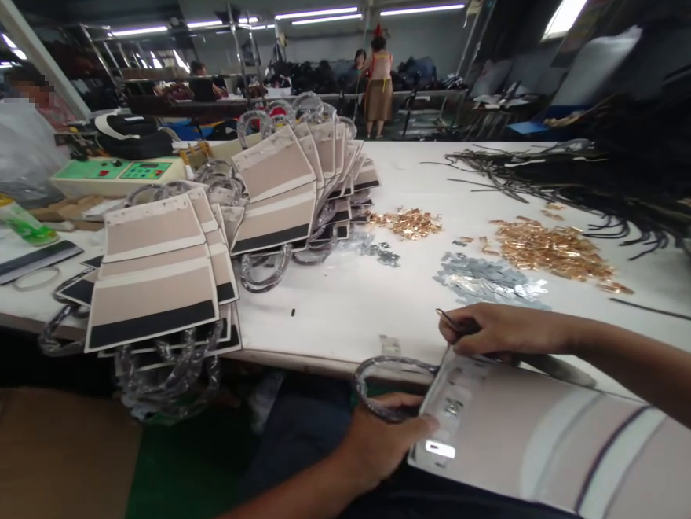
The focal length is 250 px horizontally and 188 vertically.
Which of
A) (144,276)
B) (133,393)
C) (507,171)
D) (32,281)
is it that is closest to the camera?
(133,393)

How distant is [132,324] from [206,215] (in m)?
0.303

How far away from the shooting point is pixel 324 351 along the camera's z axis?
388 millimetres

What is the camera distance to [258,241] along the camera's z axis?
477 mm

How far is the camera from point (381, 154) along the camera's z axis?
1335 mm

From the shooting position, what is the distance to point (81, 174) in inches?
27.62

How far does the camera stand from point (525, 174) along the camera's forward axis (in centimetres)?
105.2

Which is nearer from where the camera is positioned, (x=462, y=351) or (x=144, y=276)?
(x=462, y=351)

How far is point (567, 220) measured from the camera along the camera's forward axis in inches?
30.79

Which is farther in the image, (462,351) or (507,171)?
(507,171)

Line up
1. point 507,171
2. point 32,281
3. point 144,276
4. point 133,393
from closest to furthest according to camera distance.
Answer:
point 133,393 → point 144,276 → point 32,281 → point 507,171

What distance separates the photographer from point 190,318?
1.320ft

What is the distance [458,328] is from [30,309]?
0.781 meters

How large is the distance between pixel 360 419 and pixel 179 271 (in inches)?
15.57

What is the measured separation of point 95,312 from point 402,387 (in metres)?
0.487

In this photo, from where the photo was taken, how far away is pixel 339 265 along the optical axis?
56.8 centimetres

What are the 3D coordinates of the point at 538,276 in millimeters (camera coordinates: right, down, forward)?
(384, 47, 566)

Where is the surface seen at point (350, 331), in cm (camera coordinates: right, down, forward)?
(0.5, 16.2, 42.1)

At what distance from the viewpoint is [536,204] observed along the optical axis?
0.868 meters

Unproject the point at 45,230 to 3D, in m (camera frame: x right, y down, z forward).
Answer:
(-0.873, -0.112, 0.605)

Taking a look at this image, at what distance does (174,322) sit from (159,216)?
29.1 cm

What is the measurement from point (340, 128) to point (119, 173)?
2.305 ft
